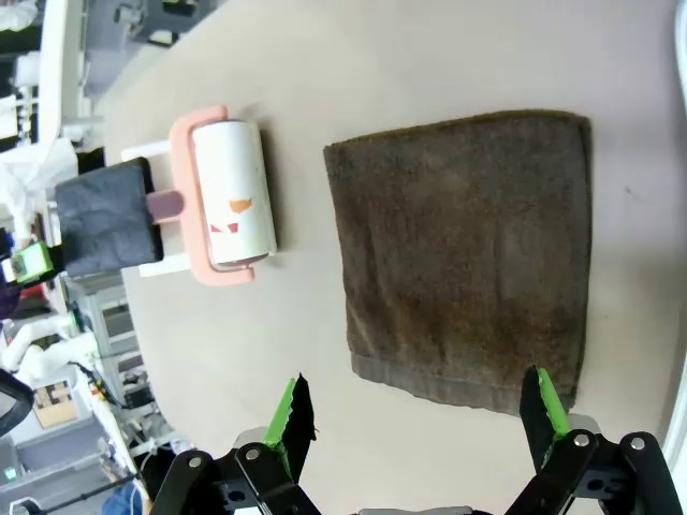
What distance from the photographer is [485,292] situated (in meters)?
0.200

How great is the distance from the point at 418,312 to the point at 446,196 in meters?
0.071

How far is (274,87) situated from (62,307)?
1852 mm

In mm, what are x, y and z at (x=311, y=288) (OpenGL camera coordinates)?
(-20, -15, -303)

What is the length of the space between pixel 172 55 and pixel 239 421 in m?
0.447

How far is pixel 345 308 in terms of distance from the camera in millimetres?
284

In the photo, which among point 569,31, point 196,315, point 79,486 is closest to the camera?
point 569,31

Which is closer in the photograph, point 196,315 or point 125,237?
point 125,237

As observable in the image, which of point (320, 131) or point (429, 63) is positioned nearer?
point (429, 63)

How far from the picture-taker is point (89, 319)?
5.561ft

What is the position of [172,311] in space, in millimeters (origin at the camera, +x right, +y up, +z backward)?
(-229, -59, -509)

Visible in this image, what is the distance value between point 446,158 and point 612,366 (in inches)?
5.63

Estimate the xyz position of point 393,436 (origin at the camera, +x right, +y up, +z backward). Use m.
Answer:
(0.043, -0.128, -0.281)

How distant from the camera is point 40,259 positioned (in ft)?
0.848

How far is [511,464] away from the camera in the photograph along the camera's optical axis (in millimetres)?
216

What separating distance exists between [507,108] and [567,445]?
0.534ft

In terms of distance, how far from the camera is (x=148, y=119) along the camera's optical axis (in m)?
0.445

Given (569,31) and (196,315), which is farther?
(196,315)

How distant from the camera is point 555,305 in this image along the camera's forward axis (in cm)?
17.5

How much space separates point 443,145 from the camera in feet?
0.646

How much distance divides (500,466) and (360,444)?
126mm

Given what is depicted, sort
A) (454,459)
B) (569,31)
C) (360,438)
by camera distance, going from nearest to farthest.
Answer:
(569,31) < (454,459) < (360,438)

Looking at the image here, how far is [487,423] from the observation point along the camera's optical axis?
22.3 cm
